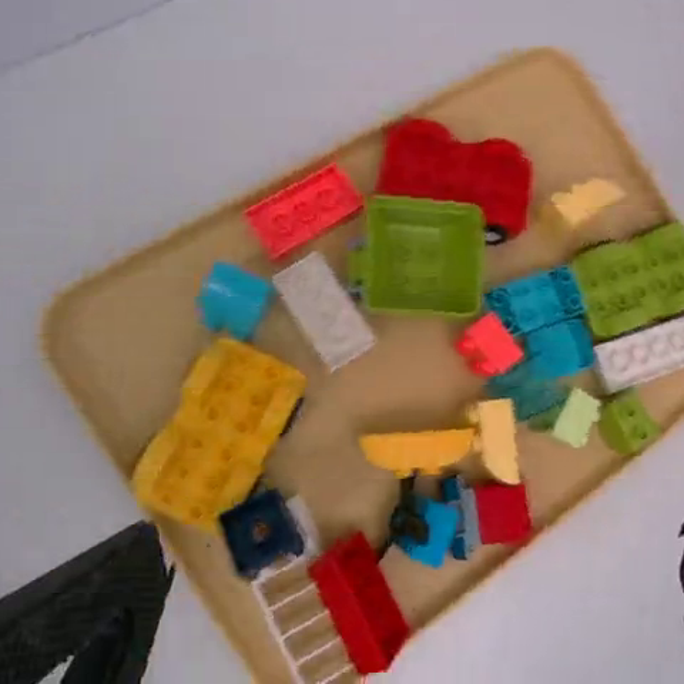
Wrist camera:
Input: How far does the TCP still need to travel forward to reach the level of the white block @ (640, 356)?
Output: 25.1 centimeters
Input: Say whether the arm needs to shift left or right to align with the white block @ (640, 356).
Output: right
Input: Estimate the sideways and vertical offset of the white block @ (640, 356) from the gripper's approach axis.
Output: 14.1 centimeters right, 9.2 centimeters down
